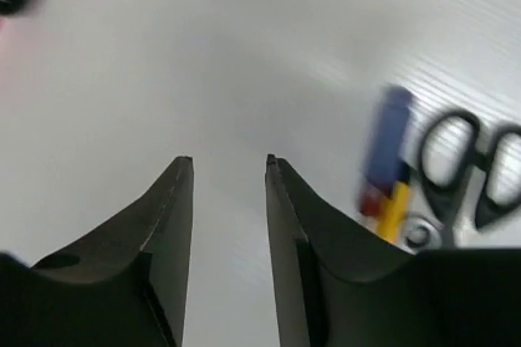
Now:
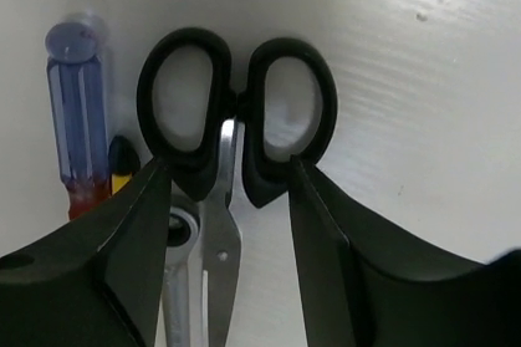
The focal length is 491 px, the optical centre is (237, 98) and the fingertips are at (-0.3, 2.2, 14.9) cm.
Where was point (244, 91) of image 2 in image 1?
[486, 152]
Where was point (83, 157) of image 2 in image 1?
[382, 167]
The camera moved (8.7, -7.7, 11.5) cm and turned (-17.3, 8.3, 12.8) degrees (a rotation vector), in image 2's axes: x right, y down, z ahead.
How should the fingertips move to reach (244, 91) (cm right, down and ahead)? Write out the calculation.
In image 1: (486, 152)
Lens distortion: small
Without the rotation = (486, 152) rotated by (17.3, -8.3, -12.8) degrees = (397, -43)
Disparity in x = 397 − 244 = 153 px
Pixels from centre = 397 − 237 = 160 px
Depth = (focal length × move right − pixels from centre × move ahead) / disparity = (491 × 8.7 − 160 × 11.5) / 153 = (4271.7 − 1840) / 153 = 2431.7 / 153 = 15.9 cm
Right of the camera = (x − centre x) × depth / focal length = (244 − 237) × 15.9 / 491 = 0.2 cm
Down from the camera = (y − centre y) × depth / focal length = (91 − 98) × 15.9 / 491 = -0.2 cm
From the fingertips = (right, down, depth) − fingertips = (0.2, -0.2, 15.9) − (-0.3, 2.2, 14.9) = (0.5, -2.4, 1.0) cm
Would the fingertips close on that exact spot? no
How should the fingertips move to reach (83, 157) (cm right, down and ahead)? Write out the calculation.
In image 1: (382, 167)
Lens distortion: small
Without the rotation = (382, 167) rotated by (17.3, -8.3, -12.8) degrees = (304, -7)
Disparity in x = 304 − 83 = 221 px
Pixels from centre = 304 − 237 = 67 px
Depth = (focal length × move right − pixels from centre × move ahead) / disparity = (491 × 8.7 − 67 × 11.5) / 221 = (4271.7 − 770.5) / 221 = 3501.2 / 221 = 15.8 cm
Right of the camera = (x − centre x) × depth / focal length = (83 − 237) × 15.8 / 491 = -5.0 cm
Down from the camera = (y − centre y) × depth / focal length = (157 − 98) × 15.8 / 491 = 1.9 cm
From the fingertips = (right, down, depth) − fingertips = (-5.0, 1.9, 15.8) − (-0.3, 2.2, 14.9) = (-4.7, -0.3, 0.9) cm
Would the fingertips close on that exact spot? maybe
